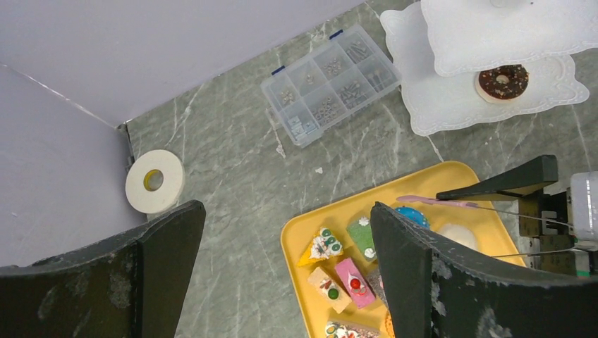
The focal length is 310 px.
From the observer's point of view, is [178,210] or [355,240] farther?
[355,240]

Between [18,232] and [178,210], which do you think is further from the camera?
[18,232]

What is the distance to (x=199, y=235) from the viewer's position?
0.14m

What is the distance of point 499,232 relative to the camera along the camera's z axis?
1.386 feet

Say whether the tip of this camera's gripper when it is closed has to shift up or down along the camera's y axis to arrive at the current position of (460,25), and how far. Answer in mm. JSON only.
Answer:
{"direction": "up", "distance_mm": 196}

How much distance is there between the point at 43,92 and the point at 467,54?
0.64 m

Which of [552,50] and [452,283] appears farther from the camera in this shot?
[552,50]

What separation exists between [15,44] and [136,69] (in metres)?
0.16

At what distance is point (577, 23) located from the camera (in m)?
0.34

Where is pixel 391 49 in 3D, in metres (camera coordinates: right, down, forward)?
(0.159, -0.208, 0.519)

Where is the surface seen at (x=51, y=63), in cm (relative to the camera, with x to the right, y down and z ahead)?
(-38.6, -16.9, 47.1)

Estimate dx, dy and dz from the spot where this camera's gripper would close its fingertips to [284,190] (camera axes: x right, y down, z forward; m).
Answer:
(-0.017, 0.015, 0.363)

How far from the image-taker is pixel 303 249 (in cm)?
47.5

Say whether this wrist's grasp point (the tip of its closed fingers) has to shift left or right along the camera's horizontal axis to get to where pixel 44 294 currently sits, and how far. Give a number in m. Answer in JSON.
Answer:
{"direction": "left", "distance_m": 0.041}

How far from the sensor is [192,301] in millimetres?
496

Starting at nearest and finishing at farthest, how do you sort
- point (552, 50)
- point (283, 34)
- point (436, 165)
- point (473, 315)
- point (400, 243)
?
point (473, 315), point (400, 243), point (552, 50), point (436, 165), point (283, 34)

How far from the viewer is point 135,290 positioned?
87 millimetres

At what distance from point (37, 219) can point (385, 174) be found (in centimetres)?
49.1

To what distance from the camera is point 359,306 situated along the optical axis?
16.04 inches

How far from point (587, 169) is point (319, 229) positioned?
1.277 feet

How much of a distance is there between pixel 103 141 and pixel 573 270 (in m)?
0.70

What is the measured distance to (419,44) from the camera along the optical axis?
522 mm

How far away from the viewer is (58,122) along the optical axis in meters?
0.50

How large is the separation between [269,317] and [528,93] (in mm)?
518

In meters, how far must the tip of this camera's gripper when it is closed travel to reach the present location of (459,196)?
0.24

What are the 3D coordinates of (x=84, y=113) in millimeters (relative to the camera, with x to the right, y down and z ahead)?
(-406, -109, 571)

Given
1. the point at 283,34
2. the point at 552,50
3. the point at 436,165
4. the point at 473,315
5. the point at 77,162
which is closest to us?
the point at 473,315
